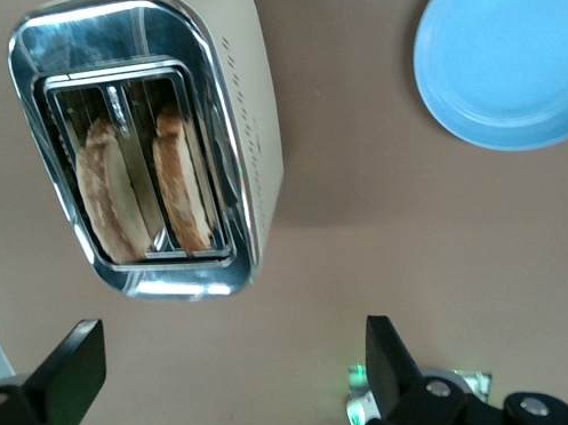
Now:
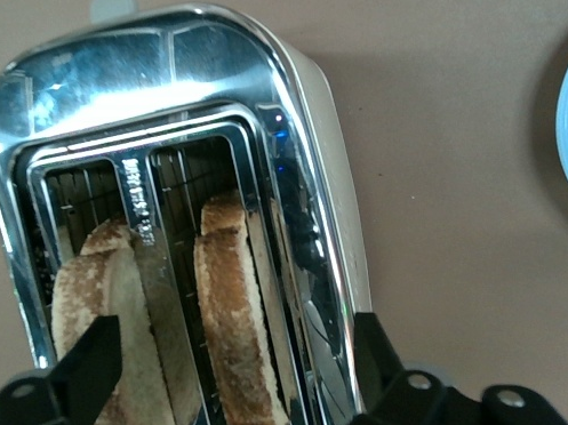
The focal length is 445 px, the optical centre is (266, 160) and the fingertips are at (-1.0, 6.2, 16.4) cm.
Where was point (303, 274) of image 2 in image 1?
[219, 156]
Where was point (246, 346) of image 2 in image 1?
[182, 196]
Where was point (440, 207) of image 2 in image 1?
[336, 100]
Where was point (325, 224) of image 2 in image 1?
[230, 132]
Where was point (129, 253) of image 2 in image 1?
[115, 143]
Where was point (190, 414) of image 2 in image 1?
[156, 228]
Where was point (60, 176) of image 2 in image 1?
[64, 93]
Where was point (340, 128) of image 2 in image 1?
[263, 44]
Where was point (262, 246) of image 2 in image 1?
[194, 138]
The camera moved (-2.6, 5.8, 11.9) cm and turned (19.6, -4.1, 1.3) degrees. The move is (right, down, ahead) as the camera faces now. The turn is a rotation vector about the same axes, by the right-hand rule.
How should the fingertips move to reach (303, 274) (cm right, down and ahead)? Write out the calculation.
Match in image 1: (219, 156)
Lens distortion: small
Without the rotation = (219, 156) rotated by (-19.6, 4.1, -1.3) degrees = (251, 314)
Shift in x = 251 − 303 = -52 px
Pixels from centre = 251 − 266 = -15 px
Depth = (focal length × move right − pixels from centre × move ahead) / shift = (445 × (-2.6) − (-15) × 11.9) / (-52) = (-1157 − (-178.5)) / (-52) = -978.5 / (-52) = 18.8 cm
Right of the camera = (x − centre x) × depth / focal length = (303 − 266) × 18.8 / 445 = 1.6 cm
Down from the camera = (y − centre y) × depth / focal length = (274 − 160) × 18.8 / 445 = 4.8 cm
From the fingertips = (right, down, depth) − fingertips = (1.6, 4.8, 18.8) − (-1.0, 6.2, 16.4) = (2.6, -1.4, 2.4) cm
Between the fingers? no
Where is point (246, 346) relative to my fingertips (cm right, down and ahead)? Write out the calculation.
Match in image 1: (182, 196)
Lens distortion: small
Without the rotation = (182, 196) rotated by (-19.6, 4.1, -1.3) degrees = (211, 361)
Shift in x = 211 − 246 = -35 px
Pixels from centre = 211 − 266 = -55 px
Depth = (focal length × move right − pixels from centre × move ahead) / shift = (445 × (-2.6) − (-55) × 11.9) / (-35) = (-1157 − (-654.5)) / (-35) = -502.5 / (-35) = 14.4 cm
Right of the camera = (x − centre x) × depth / focal length = (246 − 266) × 14.4 / 445 = -0.6 cm
Down from the camera = (y − centre y) × depth / focal length = (346 − 160) × 14.4 / 445 = 6.0 cm
From the fingertips = (right, down, depth) − fingertips = (-0.6, 6.0, 14.4) − (-1.0, 6.2, 16.4) = (0.4, -0.2, -2.0) cm
Between the fingers? yes
